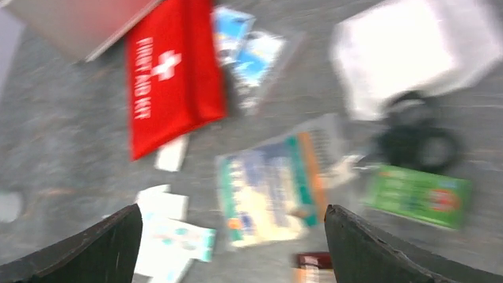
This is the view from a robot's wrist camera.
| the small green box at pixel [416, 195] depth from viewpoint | 24 cm |
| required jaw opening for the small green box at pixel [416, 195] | 3 cm |
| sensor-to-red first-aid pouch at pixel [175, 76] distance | 37 cm |
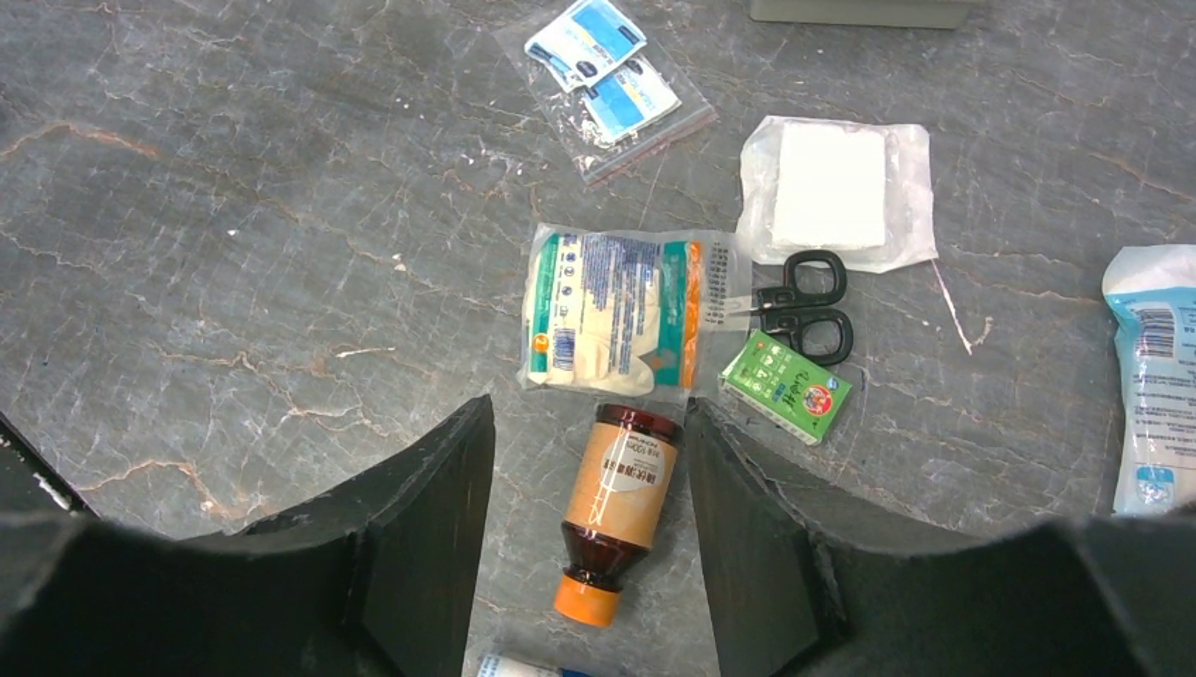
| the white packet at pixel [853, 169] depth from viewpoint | 34 cm |
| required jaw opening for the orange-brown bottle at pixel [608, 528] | 4 cm |
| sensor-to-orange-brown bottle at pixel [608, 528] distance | 27 cm |
